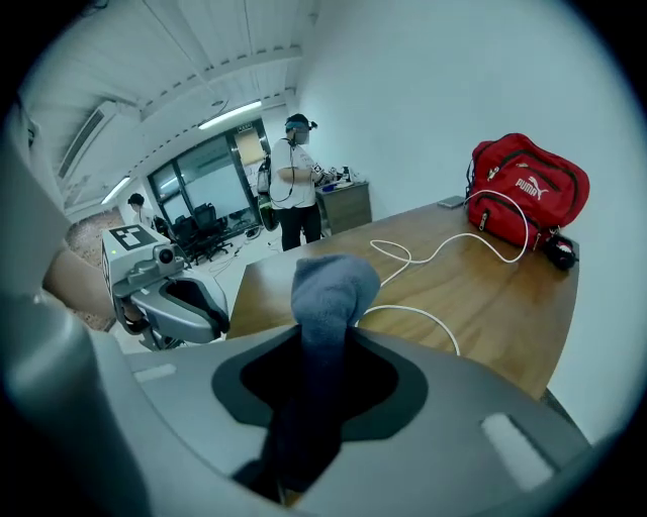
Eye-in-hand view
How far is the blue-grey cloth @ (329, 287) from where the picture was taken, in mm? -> 100 mm
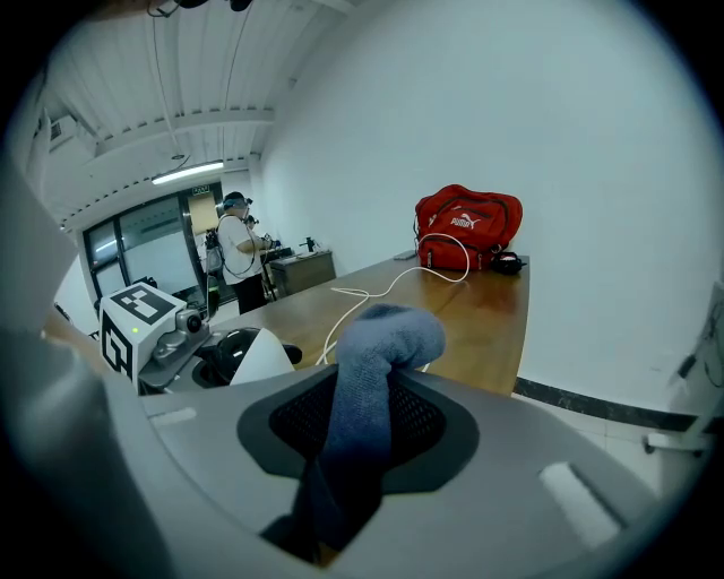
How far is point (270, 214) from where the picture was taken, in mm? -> 2705 mm
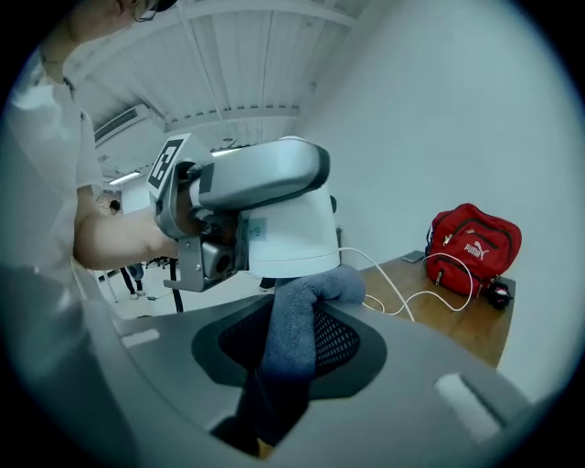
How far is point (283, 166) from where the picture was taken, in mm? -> 71 mm
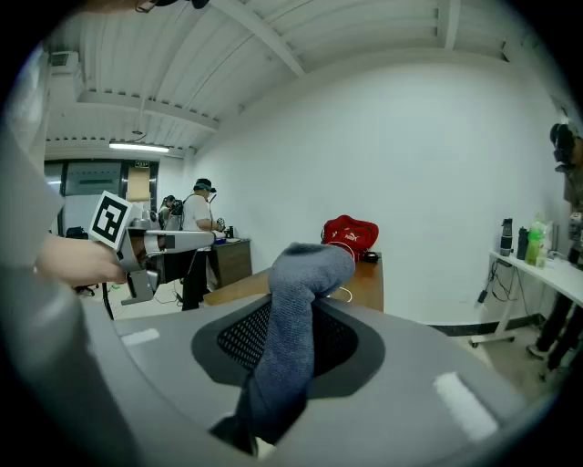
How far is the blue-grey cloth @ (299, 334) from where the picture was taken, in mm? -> 80 mm
